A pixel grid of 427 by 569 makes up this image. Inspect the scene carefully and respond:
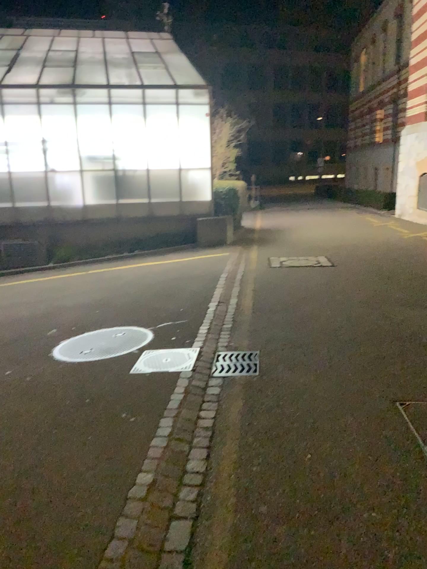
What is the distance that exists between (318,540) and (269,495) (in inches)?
13.4

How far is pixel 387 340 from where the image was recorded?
4344 millimetres

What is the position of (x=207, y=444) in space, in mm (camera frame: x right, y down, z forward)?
(-33, 968, 2760)

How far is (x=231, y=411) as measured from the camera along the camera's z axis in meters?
3.14

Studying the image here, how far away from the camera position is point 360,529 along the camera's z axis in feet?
6.70

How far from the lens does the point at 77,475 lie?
247 cm

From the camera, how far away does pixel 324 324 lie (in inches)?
189

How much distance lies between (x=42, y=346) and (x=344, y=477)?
3354 millimetres

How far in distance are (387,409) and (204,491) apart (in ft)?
4.50

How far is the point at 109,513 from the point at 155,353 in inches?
83.1

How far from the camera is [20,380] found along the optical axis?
3.89 m

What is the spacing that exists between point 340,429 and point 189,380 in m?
1.24

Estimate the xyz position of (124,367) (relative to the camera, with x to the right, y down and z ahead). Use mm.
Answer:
(-738, 743, 3979)

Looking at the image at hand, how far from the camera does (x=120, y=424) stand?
2979 mm

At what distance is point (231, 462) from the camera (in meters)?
2.56

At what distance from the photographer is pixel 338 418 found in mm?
2975

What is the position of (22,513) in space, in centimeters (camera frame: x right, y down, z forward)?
(-89, 109, 221)
